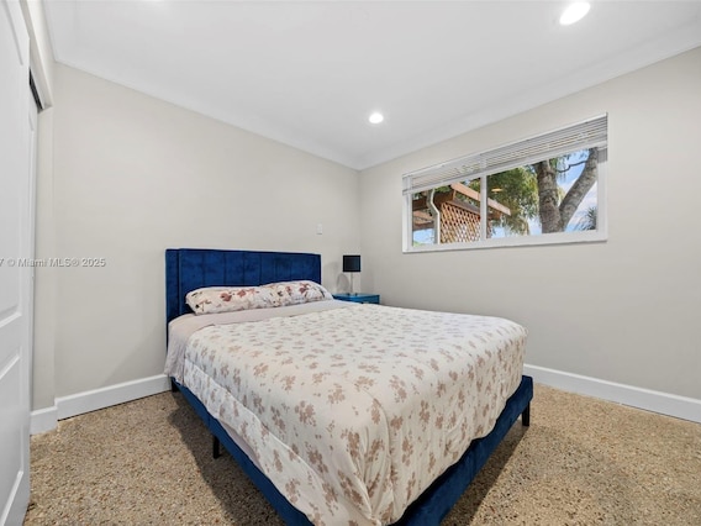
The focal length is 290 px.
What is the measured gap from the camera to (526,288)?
8.82ft

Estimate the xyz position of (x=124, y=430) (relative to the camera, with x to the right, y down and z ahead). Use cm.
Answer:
(-143, 105, 180)

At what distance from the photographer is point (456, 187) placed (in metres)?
3.38

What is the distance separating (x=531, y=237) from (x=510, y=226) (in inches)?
10.2

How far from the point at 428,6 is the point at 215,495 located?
281 cm

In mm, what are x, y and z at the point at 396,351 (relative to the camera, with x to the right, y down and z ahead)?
(191, 371, 1241)

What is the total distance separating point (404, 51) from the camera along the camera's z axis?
2107mm

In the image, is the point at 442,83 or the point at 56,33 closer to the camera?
the point at 56,33

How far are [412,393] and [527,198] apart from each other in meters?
2.64

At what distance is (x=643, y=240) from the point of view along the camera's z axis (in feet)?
7.12

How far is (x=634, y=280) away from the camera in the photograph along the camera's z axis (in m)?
2.21

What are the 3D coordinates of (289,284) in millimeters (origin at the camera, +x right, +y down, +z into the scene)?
(-606, 210, 2847)

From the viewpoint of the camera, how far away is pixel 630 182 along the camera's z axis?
7.30ft

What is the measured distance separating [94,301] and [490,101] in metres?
3.68

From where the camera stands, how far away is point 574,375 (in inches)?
95.8

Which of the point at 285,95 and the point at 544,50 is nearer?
the point at 544,50

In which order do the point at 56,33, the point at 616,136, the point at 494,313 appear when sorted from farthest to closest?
the point at 494,313 > the point at 616,136 > the point at 56,33

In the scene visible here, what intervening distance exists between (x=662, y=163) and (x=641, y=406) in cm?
171

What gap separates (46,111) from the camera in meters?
1.83

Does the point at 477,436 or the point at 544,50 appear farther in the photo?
the point at 544,50

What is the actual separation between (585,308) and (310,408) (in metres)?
2.50

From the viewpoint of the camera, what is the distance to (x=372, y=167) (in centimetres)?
401

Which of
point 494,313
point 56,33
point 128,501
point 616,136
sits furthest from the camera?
point 494,313
